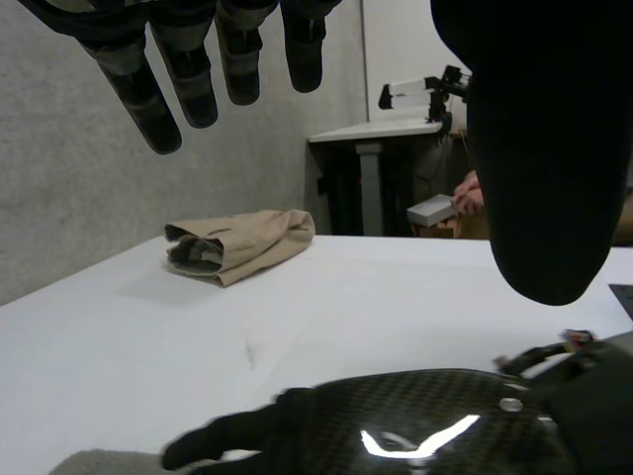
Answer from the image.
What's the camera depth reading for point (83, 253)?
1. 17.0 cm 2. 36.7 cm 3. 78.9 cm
3

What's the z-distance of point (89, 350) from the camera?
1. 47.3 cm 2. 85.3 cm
1

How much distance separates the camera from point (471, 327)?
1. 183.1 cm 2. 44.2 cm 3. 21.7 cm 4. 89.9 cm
2

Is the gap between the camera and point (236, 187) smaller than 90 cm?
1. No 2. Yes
1

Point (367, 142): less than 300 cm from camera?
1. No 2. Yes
2

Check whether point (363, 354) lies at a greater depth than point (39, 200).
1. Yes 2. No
2

